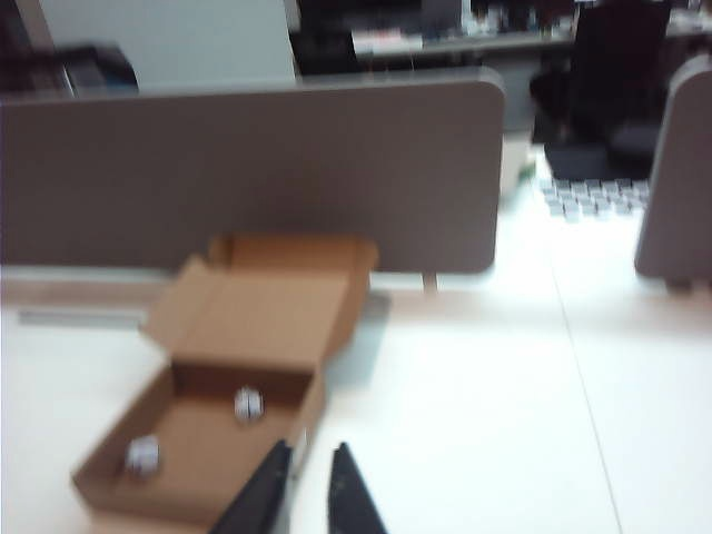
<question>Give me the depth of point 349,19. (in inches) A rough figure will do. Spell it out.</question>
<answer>one hundred forty-three inches</answer>
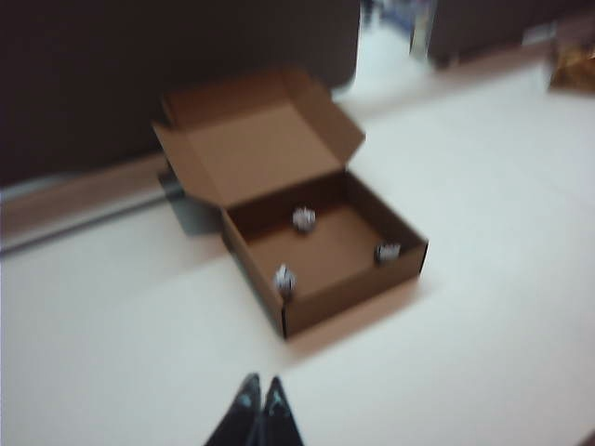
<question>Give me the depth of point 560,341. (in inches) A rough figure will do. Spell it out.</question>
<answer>nineteen inches</answer>
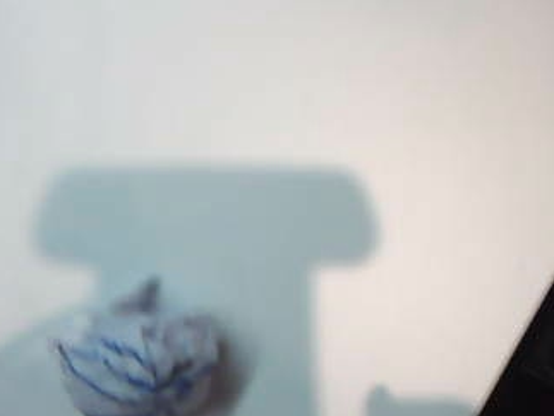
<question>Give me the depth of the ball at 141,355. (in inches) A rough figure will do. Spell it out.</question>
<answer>seven inches</answer>
